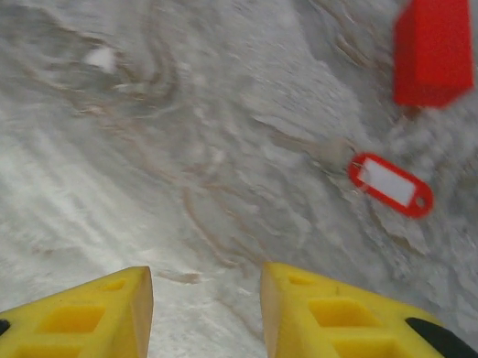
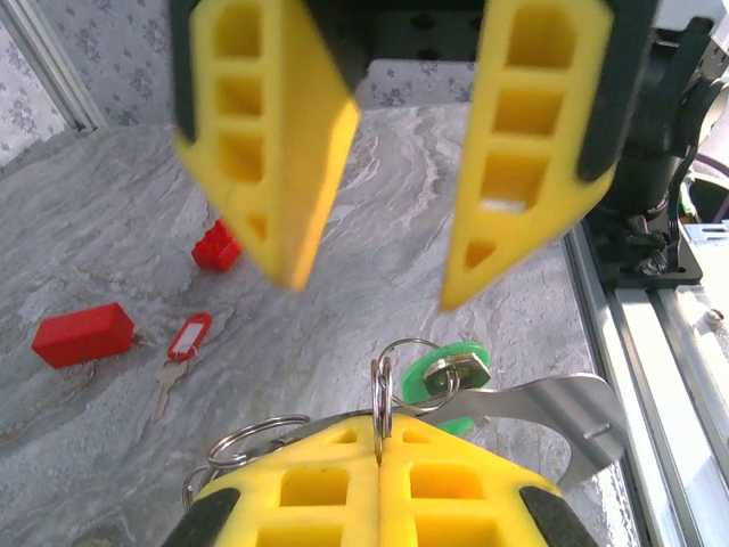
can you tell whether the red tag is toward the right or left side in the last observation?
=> left
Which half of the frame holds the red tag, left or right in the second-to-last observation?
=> right
